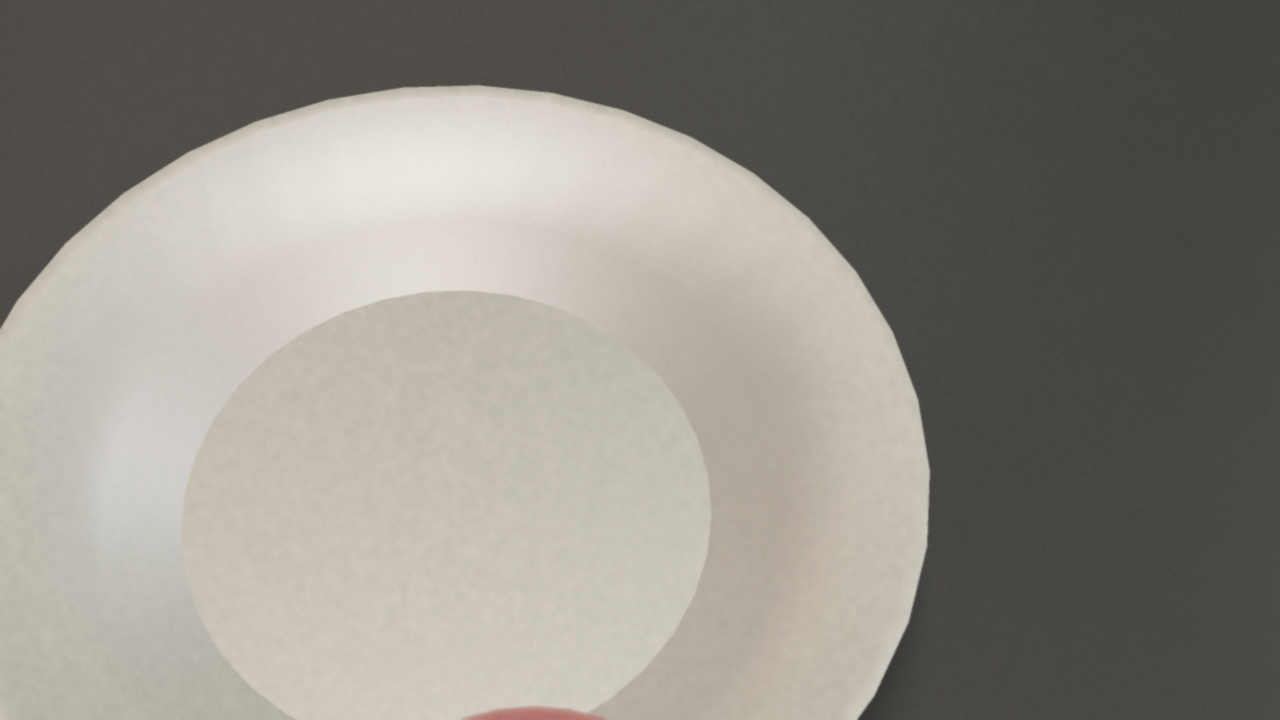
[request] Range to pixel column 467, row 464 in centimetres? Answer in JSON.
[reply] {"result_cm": 35.0}
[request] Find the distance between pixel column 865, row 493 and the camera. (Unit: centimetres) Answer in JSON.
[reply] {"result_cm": 33.3}
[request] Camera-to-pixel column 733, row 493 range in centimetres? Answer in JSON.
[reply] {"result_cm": 34.6}
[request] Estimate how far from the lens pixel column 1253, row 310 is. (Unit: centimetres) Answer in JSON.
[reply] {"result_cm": 37.8}
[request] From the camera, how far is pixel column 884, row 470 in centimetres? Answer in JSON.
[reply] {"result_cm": 33.3}
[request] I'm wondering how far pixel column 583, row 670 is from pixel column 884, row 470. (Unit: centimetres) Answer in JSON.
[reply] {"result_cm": 6.3}
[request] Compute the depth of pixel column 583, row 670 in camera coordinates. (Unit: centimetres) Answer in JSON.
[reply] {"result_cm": 32.8}
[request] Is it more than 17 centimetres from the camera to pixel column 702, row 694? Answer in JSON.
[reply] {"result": true}
